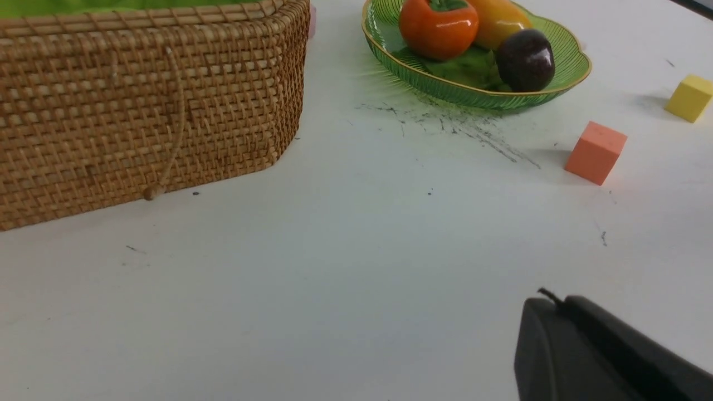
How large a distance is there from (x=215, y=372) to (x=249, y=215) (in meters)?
0.124

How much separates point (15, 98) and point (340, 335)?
0.218 m

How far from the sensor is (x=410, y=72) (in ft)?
1.586

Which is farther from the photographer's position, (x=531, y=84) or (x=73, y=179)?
(x=531, y=84)

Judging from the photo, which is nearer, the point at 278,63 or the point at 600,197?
the point at 278,63

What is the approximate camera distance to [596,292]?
13.60 inches

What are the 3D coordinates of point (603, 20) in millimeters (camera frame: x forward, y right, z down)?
(740, 356, -273)

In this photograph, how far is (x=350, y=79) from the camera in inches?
20.44

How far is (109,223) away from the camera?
0.329 meters

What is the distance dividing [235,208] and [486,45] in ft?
1.134

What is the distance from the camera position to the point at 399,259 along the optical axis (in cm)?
35.2

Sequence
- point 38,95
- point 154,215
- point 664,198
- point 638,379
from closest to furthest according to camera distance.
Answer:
point 638,379 < point 38,95 < point 154,215 < point 664,198

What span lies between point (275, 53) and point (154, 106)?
82 millimetres

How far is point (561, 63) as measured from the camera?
0.543m

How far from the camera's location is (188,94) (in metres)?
0.311

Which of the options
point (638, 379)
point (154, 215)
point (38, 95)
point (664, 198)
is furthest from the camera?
point (664, 198)

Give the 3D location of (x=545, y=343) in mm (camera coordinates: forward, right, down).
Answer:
(94, 34, 26)

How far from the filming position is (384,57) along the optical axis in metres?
0.501

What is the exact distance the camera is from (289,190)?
0.386 metres

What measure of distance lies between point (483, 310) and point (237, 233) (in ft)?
0.564

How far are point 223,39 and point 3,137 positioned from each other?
132mm

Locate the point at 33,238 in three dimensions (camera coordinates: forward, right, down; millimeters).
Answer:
(309, -199, 20)

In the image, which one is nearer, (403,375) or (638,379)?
(638,379)
